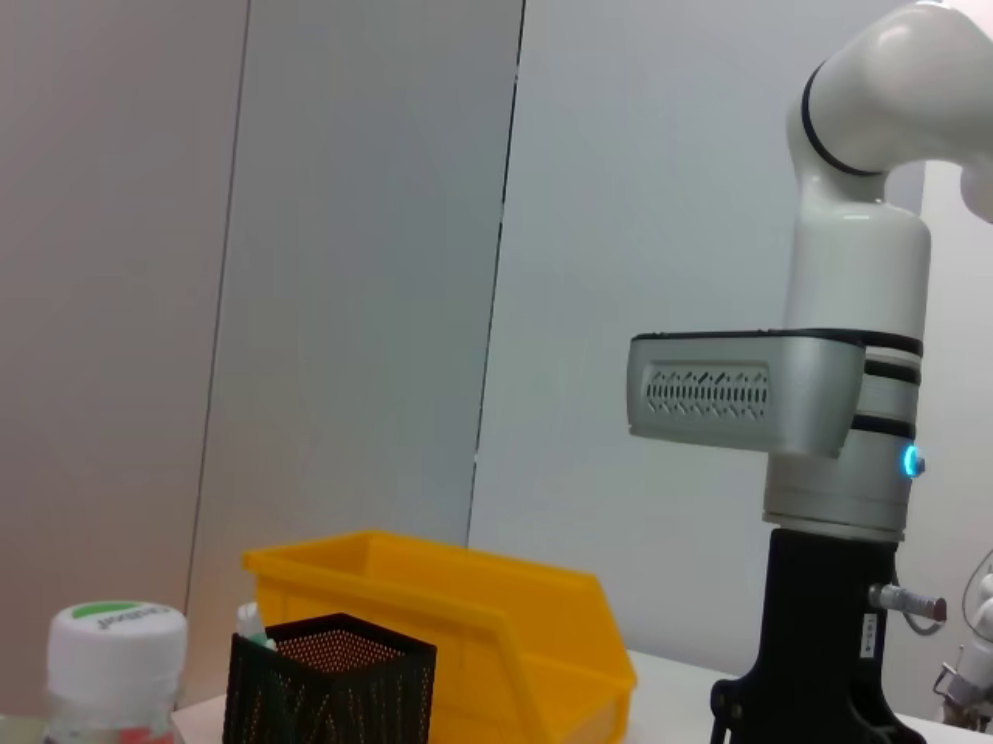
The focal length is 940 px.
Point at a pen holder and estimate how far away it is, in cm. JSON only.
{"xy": [329, 682], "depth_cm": 41.3}
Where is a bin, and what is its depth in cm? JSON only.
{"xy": [467, 622], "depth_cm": 51.2}
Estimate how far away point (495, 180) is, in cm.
97.3
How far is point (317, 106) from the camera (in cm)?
71.0
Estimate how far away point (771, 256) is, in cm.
88.7
